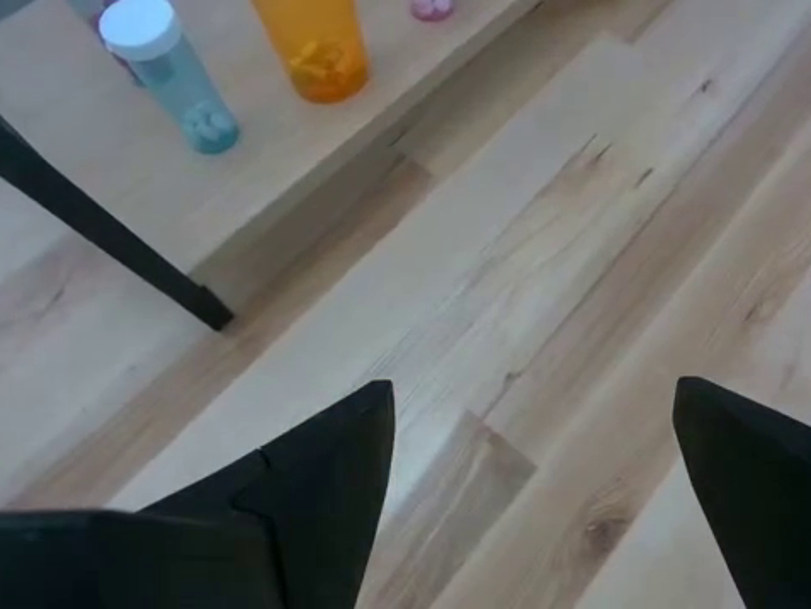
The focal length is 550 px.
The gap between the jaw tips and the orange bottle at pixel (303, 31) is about 19.8cm.
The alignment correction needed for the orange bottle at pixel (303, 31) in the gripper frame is 8.6cm to the left and 8.6cm up.
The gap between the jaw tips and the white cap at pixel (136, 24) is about 20.3cm.
